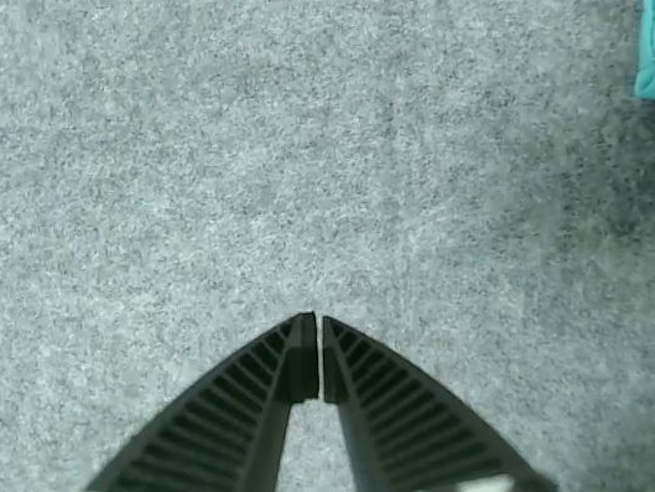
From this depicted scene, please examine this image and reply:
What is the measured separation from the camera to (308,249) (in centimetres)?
21.8

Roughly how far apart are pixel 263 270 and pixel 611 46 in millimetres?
149

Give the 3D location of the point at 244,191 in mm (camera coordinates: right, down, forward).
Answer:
(-32, -21, 221)

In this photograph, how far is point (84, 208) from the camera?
23.5 centimetres

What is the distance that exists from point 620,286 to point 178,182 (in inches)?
6.71

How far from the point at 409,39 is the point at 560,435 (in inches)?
6.07

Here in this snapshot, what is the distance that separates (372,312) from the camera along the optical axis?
21.6cm

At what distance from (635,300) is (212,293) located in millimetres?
158

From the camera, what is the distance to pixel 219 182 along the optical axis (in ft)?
0.731

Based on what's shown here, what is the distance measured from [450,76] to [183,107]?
0.339ft

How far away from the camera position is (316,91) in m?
0.211

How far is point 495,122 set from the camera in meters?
0.199

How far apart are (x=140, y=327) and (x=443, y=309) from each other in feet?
0.404

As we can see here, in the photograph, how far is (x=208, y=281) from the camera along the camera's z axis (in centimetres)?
22.8

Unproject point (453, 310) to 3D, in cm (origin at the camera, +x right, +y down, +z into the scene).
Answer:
(4.7, 2.4, 20.9)

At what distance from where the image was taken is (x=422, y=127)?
20.4 cm

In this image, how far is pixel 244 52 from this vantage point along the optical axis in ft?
0.707

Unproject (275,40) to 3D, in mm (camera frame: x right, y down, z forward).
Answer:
(-20, -78, 212)
